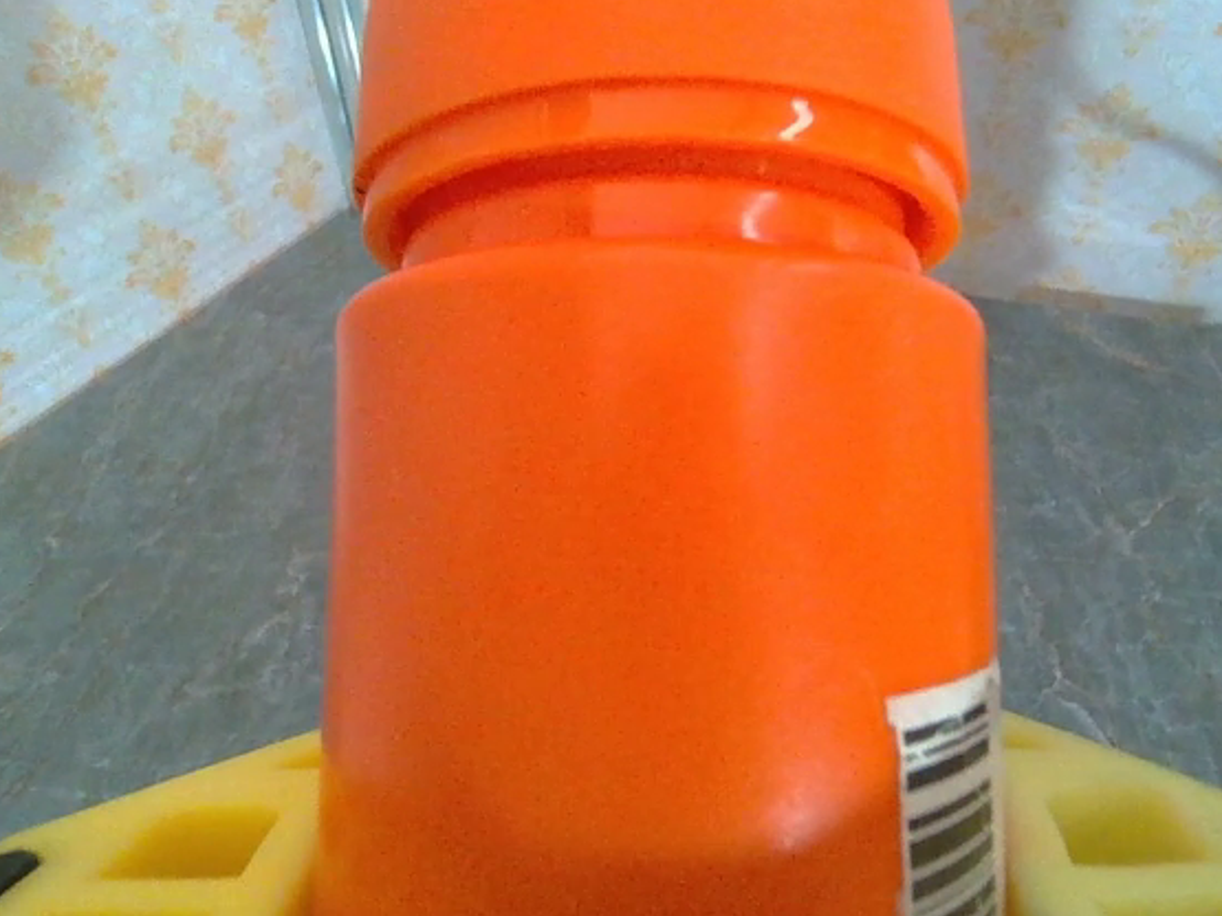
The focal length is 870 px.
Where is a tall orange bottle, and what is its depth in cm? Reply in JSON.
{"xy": [663, 692], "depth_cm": 4.8}
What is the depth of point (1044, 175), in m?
0.575
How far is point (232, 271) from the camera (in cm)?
61.7
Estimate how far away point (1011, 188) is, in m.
0.586
